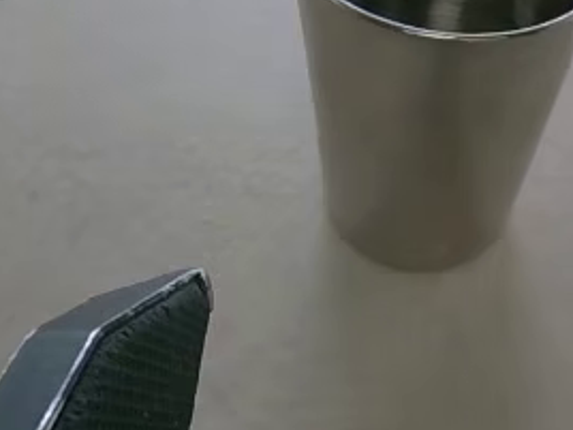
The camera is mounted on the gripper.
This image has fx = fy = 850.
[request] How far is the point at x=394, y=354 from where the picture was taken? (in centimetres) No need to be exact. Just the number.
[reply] 18
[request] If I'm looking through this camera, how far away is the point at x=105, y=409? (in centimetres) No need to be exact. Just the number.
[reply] 7
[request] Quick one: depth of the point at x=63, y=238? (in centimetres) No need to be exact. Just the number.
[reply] 21
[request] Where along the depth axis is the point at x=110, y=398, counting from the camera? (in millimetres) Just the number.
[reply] 76
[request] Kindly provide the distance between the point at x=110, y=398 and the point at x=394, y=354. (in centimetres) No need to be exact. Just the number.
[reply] 12
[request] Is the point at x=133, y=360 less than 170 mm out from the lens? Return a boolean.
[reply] true
